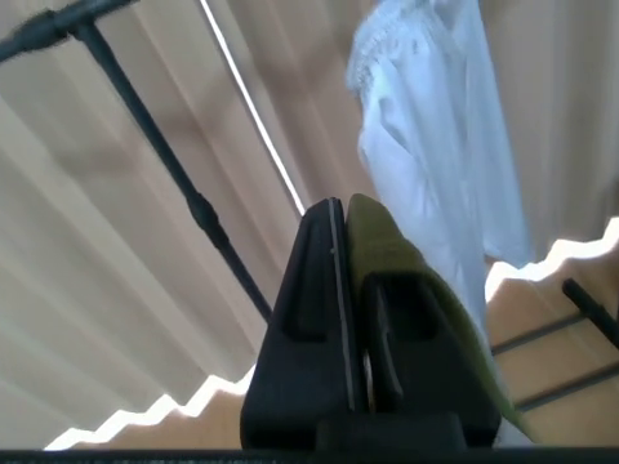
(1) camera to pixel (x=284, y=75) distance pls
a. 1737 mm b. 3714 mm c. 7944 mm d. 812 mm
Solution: d
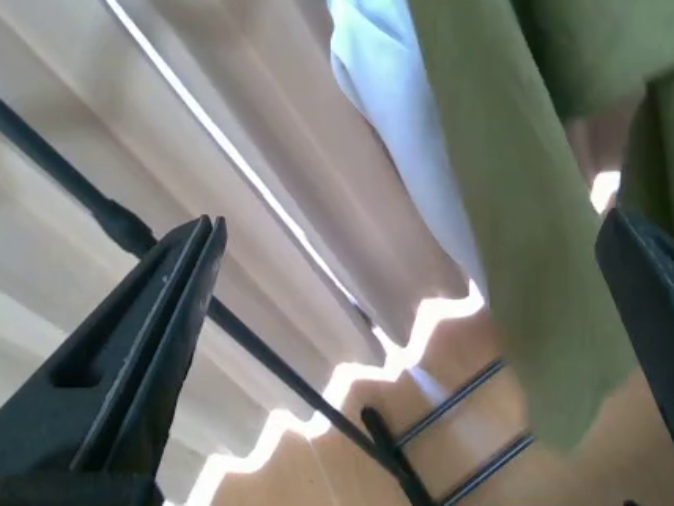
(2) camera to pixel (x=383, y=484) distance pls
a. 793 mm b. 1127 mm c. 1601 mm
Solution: b
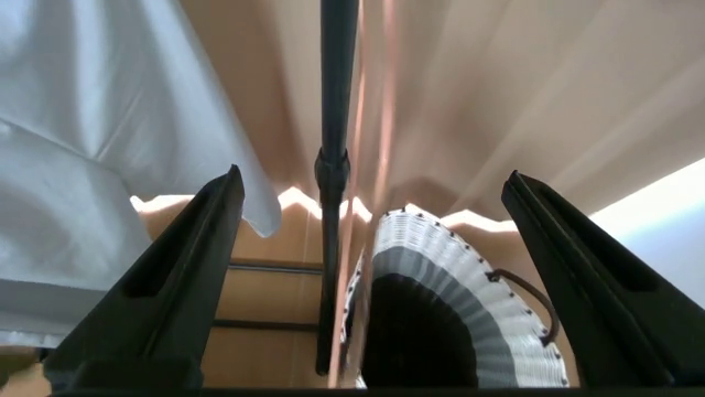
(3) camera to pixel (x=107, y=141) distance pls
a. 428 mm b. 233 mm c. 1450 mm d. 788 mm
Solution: a
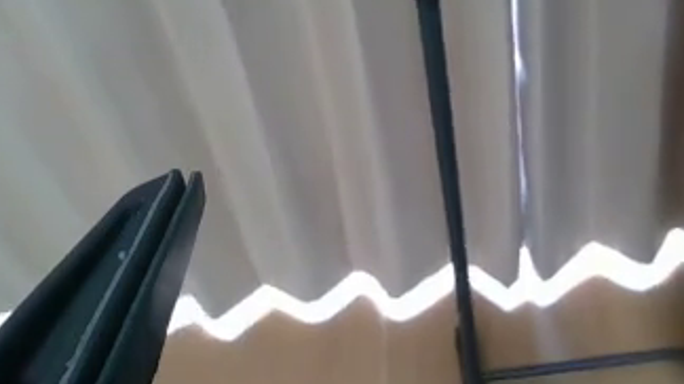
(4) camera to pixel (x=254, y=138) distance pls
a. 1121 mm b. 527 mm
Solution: a
